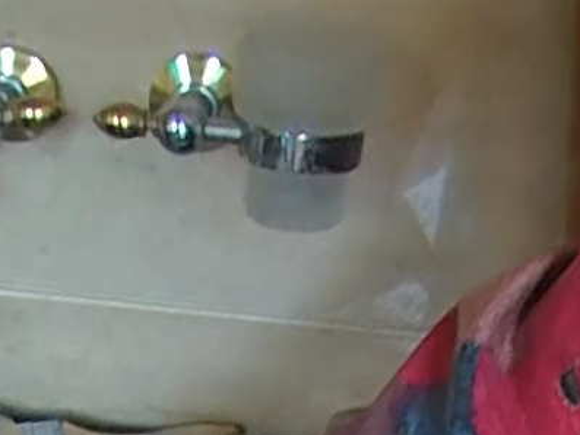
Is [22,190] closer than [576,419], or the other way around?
[576,419]

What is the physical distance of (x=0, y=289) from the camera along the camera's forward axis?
0.676m

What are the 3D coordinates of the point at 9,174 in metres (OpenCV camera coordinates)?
(-0.183, -0.028, 0.643)

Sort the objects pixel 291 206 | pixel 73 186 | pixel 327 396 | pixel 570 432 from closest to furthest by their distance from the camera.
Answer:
1. pixel 570 432
2. pixel 291 206
3. pixel 73 186
4. pixel 327 396

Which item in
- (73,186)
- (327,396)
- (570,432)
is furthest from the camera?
(327,396)

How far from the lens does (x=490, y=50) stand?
58.9cm

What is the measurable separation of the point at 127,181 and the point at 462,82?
0.214m

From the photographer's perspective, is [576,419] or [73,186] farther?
[73,186]

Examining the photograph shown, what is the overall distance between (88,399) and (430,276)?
26.0cm

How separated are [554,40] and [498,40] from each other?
44 mm

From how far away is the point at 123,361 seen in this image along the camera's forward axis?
68.8cm

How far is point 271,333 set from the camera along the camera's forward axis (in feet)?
2.186

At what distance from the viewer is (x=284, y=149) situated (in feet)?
1.750

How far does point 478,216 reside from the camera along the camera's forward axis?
656 mm

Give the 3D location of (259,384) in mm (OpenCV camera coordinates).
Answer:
(-21, 116, 682)

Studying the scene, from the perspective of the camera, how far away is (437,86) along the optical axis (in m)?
0.580

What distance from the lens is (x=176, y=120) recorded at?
56.0 cm

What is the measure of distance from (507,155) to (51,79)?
0.970 ft

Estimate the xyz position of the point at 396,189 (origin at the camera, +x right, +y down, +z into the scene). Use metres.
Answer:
(0.066, -0.017, 0.615)

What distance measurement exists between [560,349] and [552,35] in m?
0.366

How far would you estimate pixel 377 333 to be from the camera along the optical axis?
26.73 inches

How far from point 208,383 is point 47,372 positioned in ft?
0.393

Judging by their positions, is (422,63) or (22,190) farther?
(22,190)
